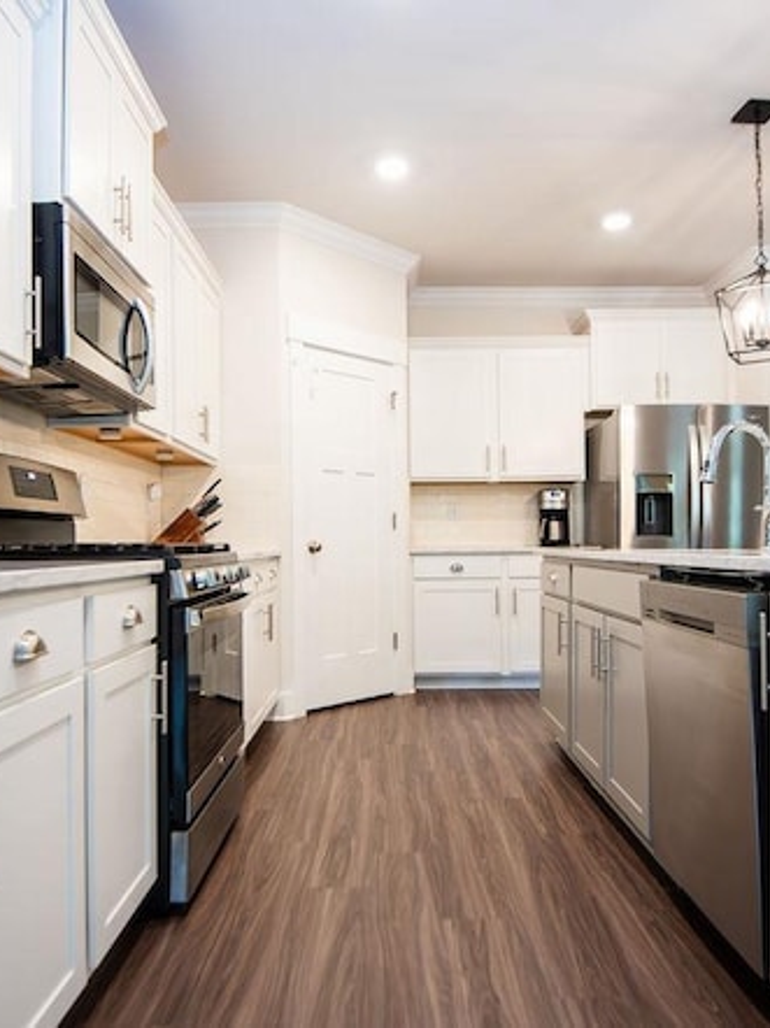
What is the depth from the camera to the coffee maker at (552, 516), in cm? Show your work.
Edge pixels: (554, 486), (554, 547)
Real size across the view ≈ 41.5 cm
Size in pixels = 547 - 486 = 61 px
Focal length ≈ 700 px
Distance from the camera = focal length · real size / size in pixels = 700 · 41.5 / 61 = 476.2 cm
